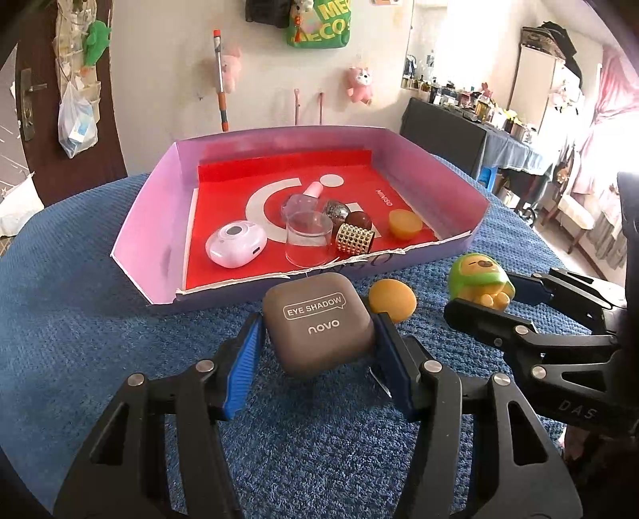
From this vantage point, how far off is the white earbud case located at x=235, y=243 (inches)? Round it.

7

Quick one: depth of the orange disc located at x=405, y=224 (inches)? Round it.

9

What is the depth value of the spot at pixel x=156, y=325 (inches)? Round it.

6

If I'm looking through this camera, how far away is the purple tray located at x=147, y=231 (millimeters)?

168

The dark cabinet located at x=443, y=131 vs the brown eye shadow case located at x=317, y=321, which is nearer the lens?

brown eye shadow case

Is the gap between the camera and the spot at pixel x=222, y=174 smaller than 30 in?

yep

